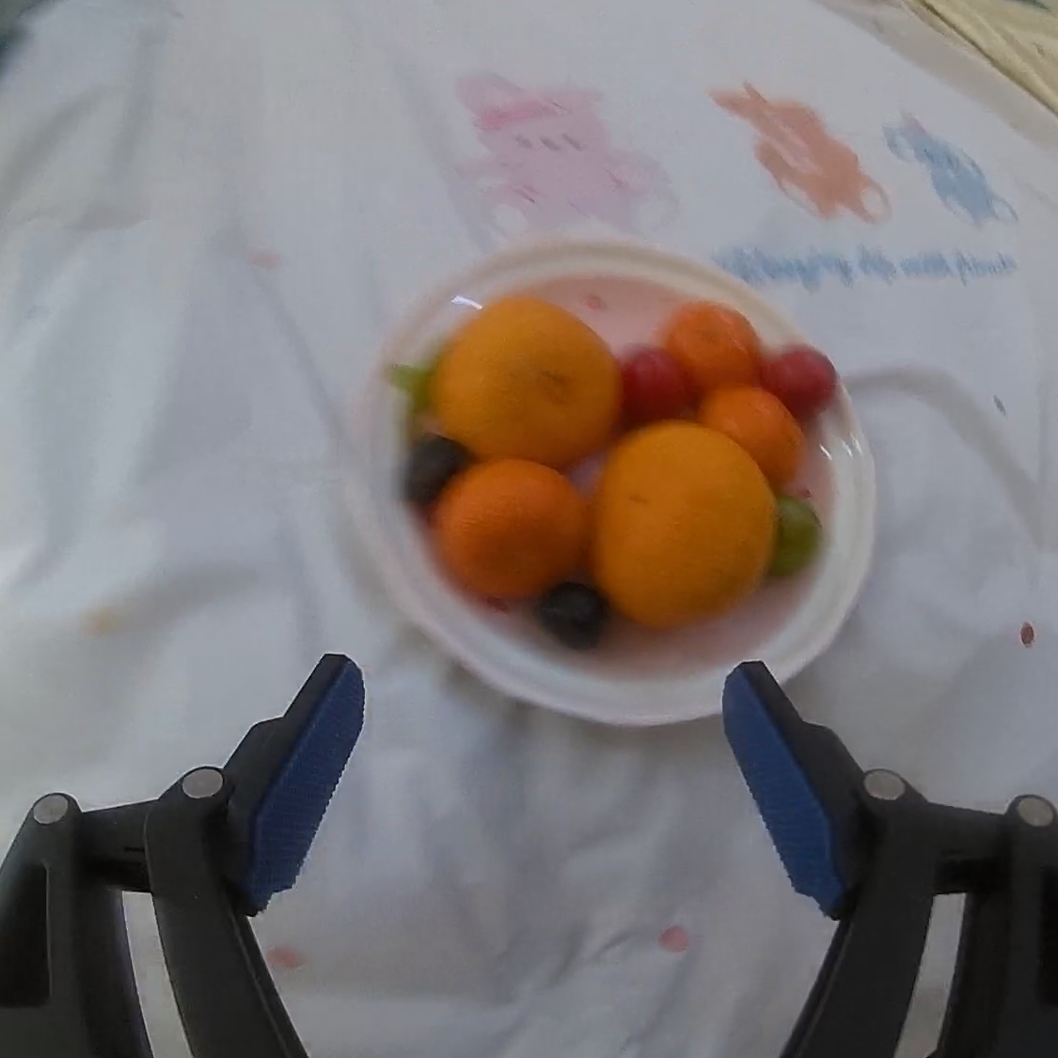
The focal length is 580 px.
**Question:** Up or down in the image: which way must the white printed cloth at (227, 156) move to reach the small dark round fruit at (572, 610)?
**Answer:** down

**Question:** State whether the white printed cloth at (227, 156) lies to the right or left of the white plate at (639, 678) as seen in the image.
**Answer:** left

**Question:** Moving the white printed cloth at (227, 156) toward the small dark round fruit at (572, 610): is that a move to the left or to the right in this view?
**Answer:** right

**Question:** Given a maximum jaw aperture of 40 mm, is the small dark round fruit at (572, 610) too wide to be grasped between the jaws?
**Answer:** no

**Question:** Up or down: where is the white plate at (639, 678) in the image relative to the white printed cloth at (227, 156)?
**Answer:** down

